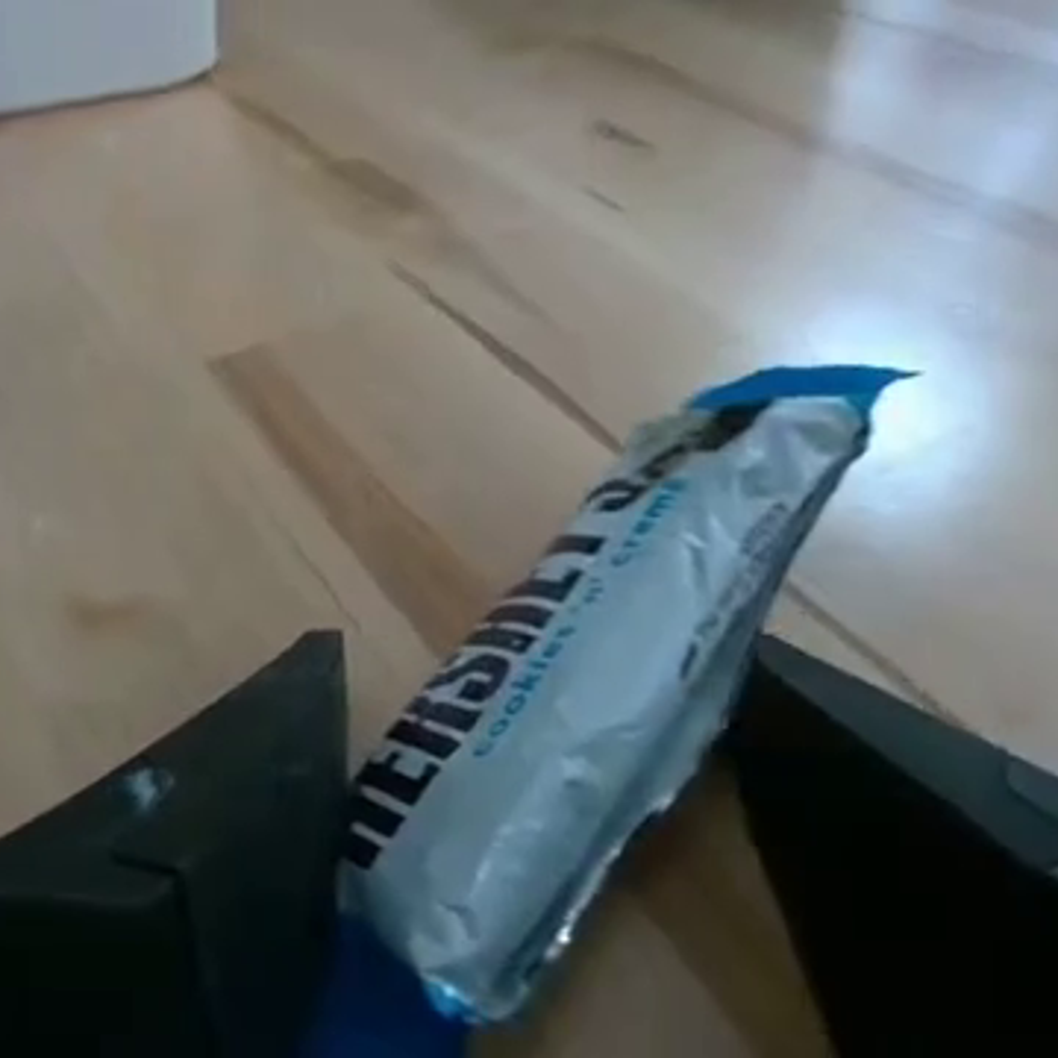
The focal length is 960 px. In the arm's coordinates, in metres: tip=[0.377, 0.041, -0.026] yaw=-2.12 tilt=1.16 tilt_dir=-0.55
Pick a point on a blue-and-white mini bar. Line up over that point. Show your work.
Blue-and-white mini bar: at (630, 692)
Going straight down, the gripper lands at: (562, 687)
Offset right in the picture ≈ 0.004 m
Offset up in the picture ≈ -0.015 m
Picture right, in the arm's axes = (cos(yaw), sin(yaw)) = (cos(-2.12), sin(-2.12)) = (-0.522, -0.853)
Picture up, in the arm's axes = (-sin(yaw), cos(yaw)) = (0.853, -0.522)
Move = offset right × picture right + offset up × picture up = 0.004 × (-0.522, -0.853) + (-0.015) × (0.853, -0.522) = (-0.015, 0.004) m
New position = tip + move = (0.377, 0.041) + (-0.015, 0.004) = (0.362, 0.045) m
Distance to move = √((-0.015)² + 0.004²) = 0.016 m
Lined up before the move (within 0.02 m)? 0.016 < 0.02, so yes
